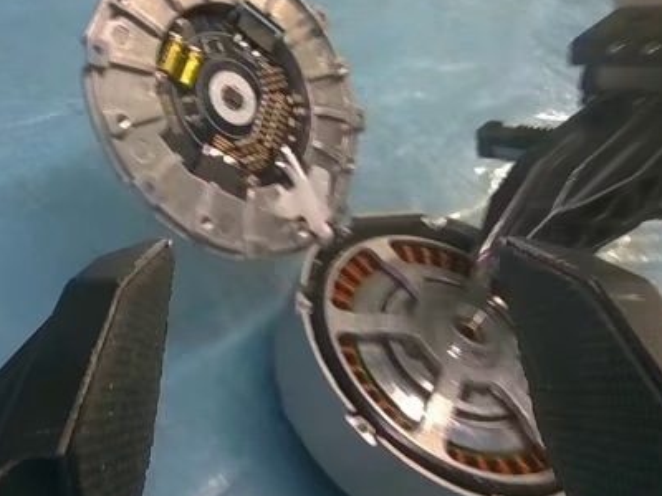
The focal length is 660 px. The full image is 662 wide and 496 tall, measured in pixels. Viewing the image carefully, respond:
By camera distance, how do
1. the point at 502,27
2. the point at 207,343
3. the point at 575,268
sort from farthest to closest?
1. the point at 502,27
2. the point at 207,343
3. the point at 575,268

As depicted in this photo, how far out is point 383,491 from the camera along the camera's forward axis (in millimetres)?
157

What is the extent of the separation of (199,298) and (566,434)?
13.7 cm

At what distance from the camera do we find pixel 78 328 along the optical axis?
73 millimetres

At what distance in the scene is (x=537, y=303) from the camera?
93 millimetres

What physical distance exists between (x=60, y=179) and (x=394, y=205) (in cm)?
13.2

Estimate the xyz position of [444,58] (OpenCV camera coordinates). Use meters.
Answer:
(0.069, -0.116, 0.398)

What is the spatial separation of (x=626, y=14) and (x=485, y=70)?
0.693ft

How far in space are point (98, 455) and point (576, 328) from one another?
58 millimetres

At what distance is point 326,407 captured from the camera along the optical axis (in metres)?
0.158

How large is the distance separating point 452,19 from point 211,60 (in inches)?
13.31

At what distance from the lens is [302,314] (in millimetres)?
167

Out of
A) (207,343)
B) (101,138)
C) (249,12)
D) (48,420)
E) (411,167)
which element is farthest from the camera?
(411,167)

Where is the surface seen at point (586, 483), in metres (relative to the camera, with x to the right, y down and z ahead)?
(0.030, 0.027, 0.080)

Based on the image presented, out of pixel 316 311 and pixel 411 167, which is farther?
pixel 411 167

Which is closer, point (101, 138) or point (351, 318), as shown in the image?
point (101, 138)

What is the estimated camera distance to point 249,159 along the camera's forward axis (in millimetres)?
157

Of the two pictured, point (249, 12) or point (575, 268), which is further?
point (249, 12)

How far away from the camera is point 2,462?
5.9 cm

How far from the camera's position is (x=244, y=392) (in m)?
0.184

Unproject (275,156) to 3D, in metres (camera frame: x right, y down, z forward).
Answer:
(-0.014, -0.023, 0.163)

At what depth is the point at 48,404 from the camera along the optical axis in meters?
0.064

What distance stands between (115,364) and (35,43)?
250 mm
